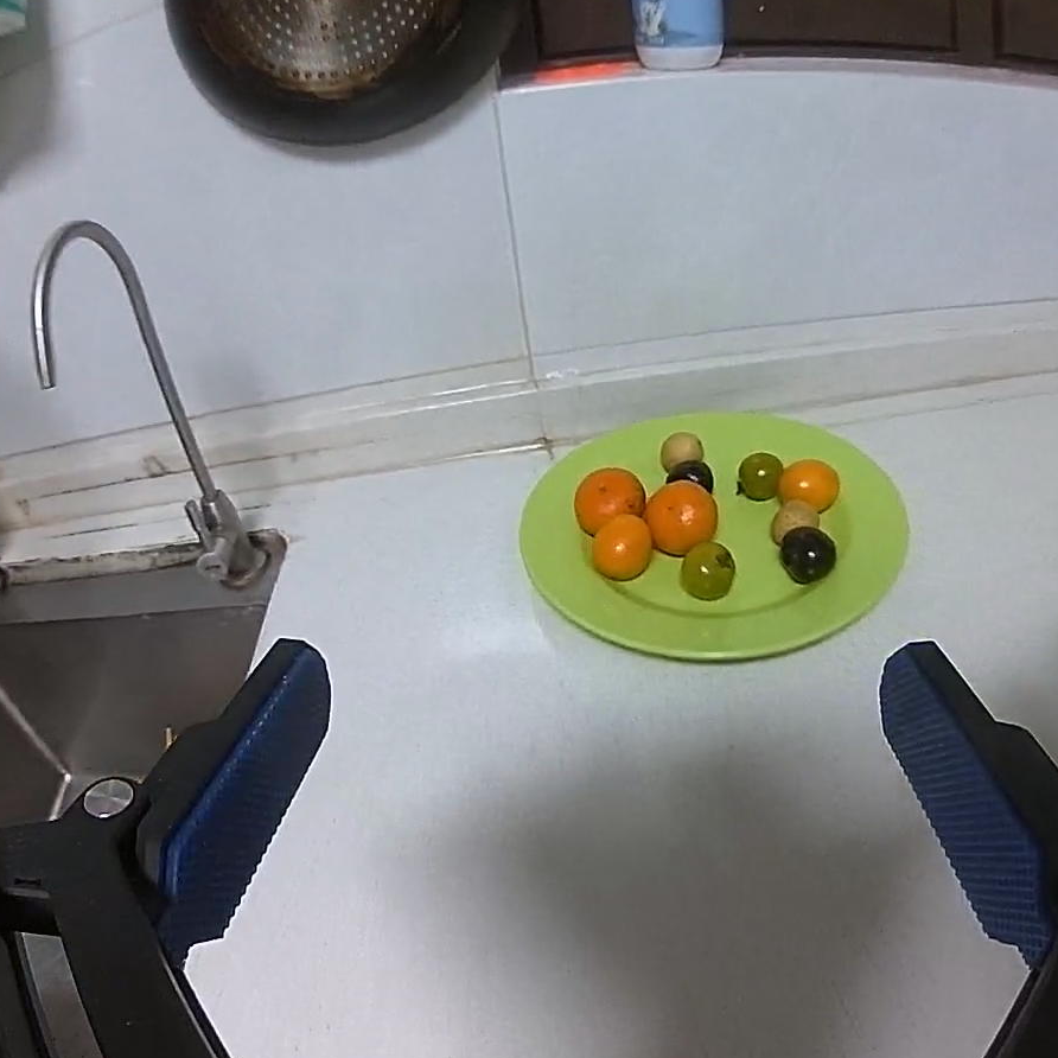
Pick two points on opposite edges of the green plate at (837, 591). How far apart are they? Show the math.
Actual span ≈ 21.3 cm
Edge pixels: (518, 537), (909, 537)
Span in pixels = 909 - 518 = 391 px
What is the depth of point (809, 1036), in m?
0.178
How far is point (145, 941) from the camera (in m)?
0.047
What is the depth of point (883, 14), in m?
0.455
